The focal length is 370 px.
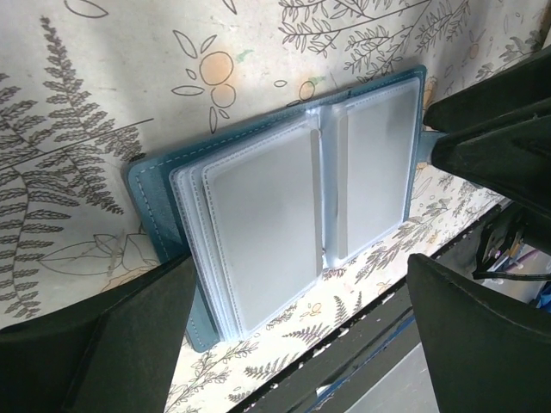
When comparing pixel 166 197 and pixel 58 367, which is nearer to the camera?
pixel 58 367

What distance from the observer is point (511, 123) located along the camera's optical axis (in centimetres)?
14.7

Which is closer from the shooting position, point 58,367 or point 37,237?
point 58,367

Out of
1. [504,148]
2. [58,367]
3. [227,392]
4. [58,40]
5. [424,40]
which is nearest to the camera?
[58,367]

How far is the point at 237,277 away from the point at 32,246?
0.241ft

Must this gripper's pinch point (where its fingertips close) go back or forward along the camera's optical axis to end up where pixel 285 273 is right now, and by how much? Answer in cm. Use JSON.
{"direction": "forward", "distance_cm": 3.2}

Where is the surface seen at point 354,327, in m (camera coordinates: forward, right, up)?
(0.281, 0.061, -0.094)

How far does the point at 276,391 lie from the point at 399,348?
0.16 meters

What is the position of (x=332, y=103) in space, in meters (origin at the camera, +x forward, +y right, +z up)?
(0.163, 0.026, 0.046)

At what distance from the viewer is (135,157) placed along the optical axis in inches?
5.06

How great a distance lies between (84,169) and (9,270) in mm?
39

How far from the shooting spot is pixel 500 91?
193 millimetres

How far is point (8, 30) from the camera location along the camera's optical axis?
0.10 m

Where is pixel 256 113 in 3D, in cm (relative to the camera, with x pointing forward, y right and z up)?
(14.8, -0.7, 3.7)

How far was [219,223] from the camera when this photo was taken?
0.14m

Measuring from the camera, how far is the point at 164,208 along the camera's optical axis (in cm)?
13.7

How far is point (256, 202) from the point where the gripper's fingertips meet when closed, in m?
0.03

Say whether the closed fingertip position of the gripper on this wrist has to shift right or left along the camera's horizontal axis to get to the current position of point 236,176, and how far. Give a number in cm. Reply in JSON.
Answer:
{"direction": "left", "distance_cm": 2.5}

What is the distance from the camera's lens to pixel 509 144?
0.15 metres

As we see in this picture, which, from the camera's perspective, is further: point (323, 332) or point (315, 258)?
point (323, 332)

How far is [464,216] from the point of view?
1.049ft

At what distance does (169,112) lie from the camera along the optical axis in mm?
128

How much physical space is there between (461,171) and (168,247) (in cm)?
13.3

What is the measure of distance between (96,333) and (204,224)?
6.3 centimetres

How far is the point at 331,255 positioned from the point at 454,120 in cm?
10.7

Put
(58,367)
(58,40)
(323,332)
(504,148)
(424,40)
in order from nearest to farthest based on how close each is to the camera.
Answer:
(58,367)
(58,40)
(504,148)
(424,40)
(323,332)

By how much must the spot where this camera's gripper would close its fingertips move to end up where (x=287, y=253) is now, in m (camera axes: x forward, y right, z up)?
(0.027, -0.005, -0.002)
